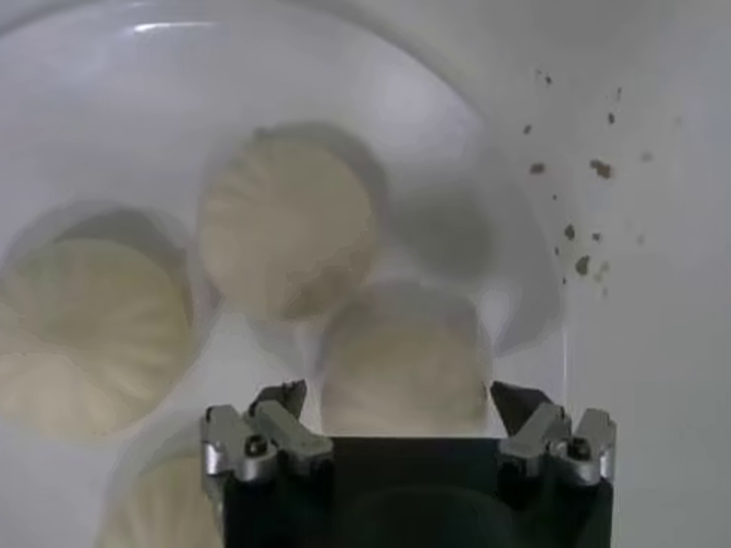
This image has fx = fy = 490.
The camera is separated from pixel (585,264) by 274 millimeters.
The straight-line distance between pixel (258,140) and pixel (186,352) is 102 millimeters.
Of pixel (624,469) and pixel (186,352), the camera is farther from pixel (624,469).
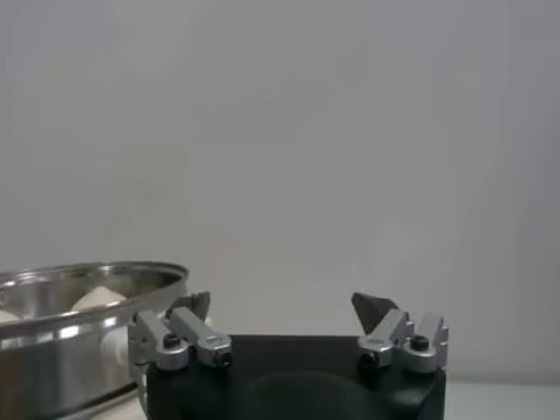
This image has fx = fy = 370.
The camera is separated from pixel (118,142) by 705 millimeters.
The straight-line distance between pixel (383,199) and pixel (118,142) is 500 millimeters.
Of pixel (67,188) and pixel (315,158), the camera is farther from pixel (67,188).
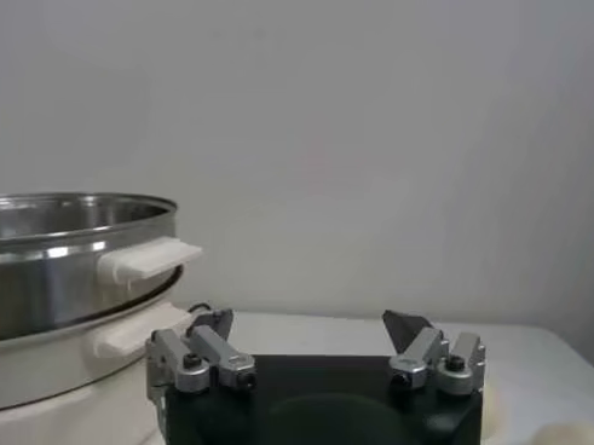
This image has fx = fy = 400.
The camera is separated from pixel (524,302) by 627 millimeters.
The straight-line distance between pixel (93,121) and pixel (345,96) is 440 millimeters.
